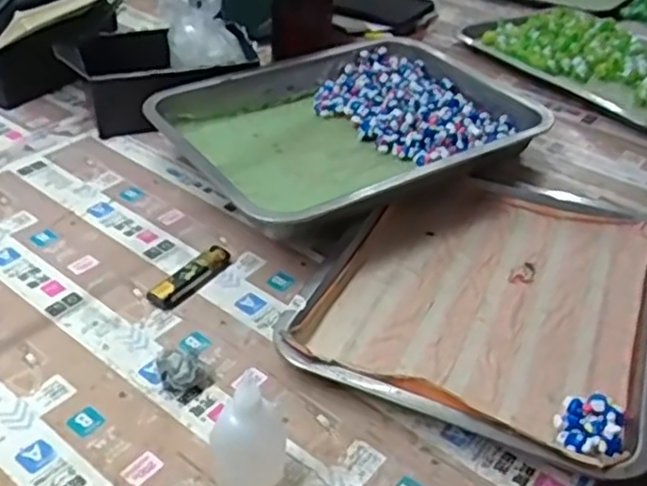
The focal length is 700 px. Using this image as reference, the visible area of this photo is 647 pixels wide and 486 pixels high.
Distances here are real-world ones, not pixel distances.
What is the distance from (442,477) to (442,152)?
0.327 m

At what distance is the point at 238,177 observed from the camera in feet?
2.216

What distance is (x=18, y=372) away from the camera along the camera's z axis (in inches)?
19.09

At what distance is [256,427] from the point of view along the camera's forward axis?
0.391 metres

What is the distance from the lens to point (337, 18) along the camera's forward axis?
823 millimetres

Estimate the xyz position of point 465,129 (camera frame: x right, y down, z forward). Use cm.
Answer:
(13.7, -10.9, 67.6)

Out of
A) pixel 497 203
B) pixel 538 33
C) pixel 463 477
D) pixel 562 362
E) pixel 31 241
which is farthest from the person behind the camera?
pixel 538 33

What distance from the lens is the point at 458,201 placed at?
2.158 feet

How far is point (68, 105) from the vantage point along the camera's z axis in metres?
0.786

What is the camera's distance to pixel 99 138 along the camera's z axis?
2.406 ft

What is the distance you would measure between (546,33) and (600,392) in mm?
530

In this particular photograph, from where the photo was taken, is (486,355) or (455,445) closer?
(455,445)

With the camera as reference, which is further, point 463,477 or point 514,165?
point 514,165

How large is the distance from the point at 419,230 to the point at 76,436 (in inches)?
13.25

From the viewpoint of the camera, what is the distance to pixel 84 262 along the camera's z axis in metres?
0.580

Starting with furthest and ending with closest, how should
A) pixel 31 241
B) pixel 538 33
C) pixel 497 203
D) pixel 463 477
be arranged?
pixel 538 33
pixel 497 203
pixel 31 241
pixel 463 477

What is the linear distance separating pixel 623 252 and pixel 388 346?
0.237m

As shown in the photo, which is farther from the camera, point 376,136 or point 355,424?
point 376,136

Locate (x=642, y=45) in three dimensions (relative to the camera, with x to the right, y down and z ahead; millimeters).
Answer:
(390, -241, 860)

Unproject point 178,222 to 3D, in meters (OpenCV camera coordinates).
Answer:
(-0.131, -0.018, 0.631)

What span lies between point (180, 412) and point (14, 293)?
181 millimetres

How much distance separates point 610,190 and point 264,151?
13.06 inches

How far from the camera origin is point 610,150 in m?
0.704
